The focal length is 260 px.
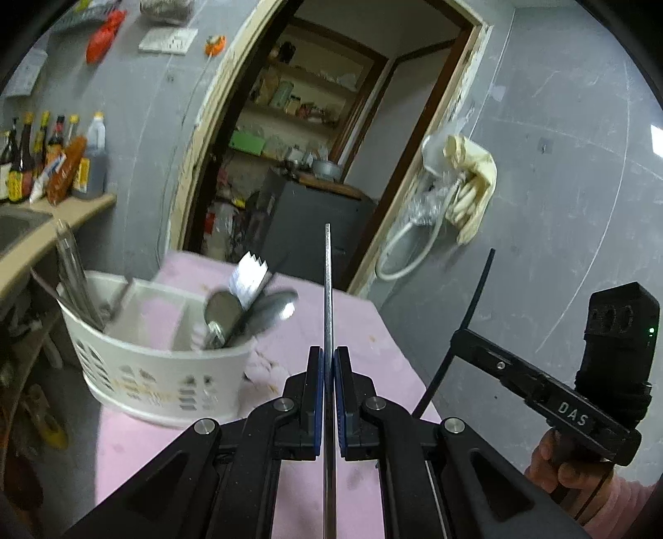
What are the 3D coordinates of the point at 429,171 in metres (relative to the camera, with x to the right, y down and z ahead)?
(0.333, -0.387, 0.728)

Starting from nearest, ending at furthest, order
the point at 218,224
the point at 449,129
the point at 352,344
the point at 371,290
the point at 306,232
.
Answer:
the point at 352,344 < the point at 449,129 < the point at 371,290 < the point at 306,232 < the point at 218,224

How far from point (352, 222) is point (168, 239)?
0.858 meters

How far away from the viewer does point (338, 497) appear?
0.206 meters

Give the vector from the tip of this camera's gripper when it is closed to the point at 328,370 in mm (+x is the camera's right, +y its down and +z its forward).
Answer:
(0, 1, -24)

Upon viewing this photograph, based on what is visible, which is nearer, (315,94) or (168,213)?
(168,213)

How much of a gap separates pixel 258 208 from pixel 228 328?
4.300 feet

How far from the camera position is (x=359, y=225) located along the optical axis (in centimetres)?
127.0

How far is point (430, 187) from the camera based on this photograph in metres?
0.779

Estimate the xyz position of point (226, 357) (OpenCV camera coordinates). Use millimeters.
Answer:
(-73, 49, 169)

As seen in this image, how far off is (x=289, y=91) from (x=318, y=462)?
6.897 feet

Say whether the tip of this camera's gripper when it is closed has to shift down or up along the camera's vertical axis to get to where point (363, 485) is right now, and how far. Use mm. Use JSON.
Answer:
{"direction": "down", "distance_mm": 190}

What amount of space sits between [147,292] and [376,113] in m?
1.883

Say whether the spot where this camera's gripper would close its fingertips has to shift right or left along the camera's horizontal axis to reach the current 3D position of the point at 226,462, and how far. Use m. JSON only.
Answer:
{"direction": "left", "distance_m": 0.029}

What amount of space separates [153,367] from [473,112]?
3.605 feet

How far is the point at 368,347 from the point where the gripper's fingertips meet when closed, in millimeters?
354

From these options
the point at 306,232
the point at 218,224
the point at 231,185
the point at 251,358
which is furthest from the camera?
the point at 231,185

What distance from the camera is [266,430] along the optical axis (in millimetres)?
62

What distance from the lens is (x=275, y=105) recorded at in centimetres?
150.1

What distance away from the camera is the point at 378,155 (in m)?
1.366

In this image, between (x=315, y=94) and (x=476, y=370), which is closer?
(x=476, y=370)

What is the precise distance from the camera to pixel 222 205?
1595mm

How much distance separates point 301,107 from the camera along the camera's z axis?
158.7 centimetres

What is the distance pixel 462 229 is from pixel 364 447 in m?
0.733

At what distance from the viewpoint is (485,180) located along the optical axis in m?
0.590

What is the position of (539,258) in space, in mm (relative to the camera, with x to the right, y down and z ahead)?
(536, -78, 479)
